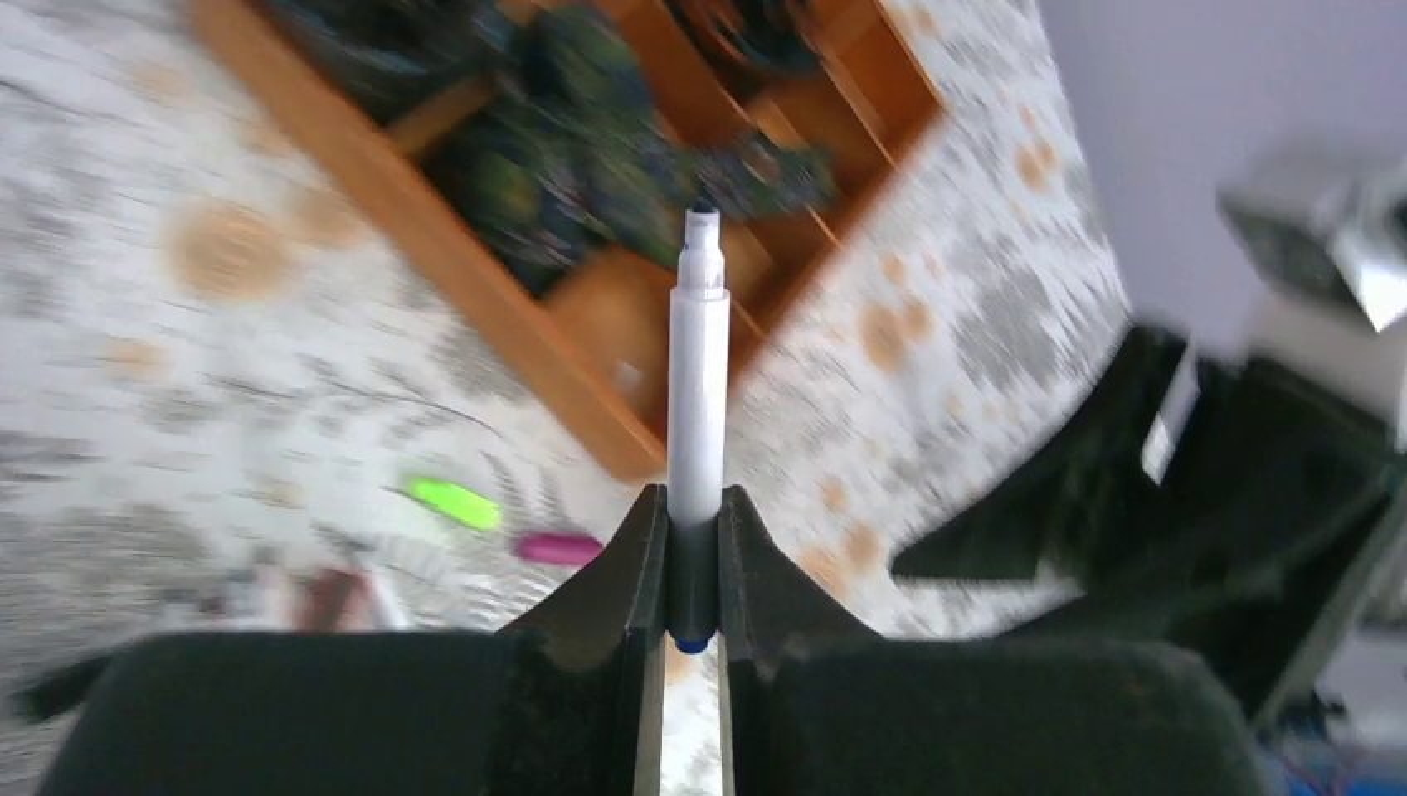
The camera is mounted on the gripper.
i need the depth for the white pen at column 701, row 302
(Unit: centimetres)
10.5 cm
Along whichever side is longest, how long is the white pen at column 701, row 302 in centimetres?
7.2 cm
